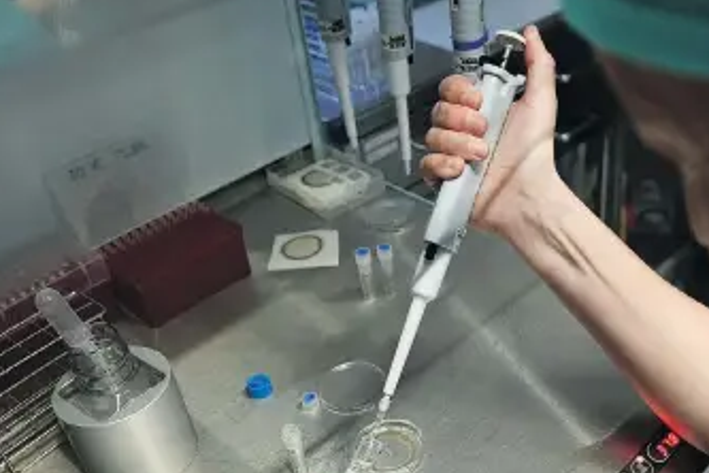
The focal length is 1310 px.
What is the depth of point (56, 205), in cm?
103.3
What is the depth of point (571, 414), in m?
0.980
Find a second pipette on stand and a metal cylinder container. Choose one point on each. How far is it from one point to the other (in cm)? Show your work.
Second pipette on stand: pixel (335, 30), depth: about 103.2 cm
Metal cylinder container: pixel (133, 433), depth: about 88.8 cm
Difference across the image: about 32.9 cm
Depth difference = 103.2 - 88.8 = 14.4 cm
Total distance = sqrt(difference across the image^2 + depth difference^2) = sqrt(32.9^2 + 14.4^2) = 35.9 cm
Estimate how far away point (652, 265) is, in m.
0.956
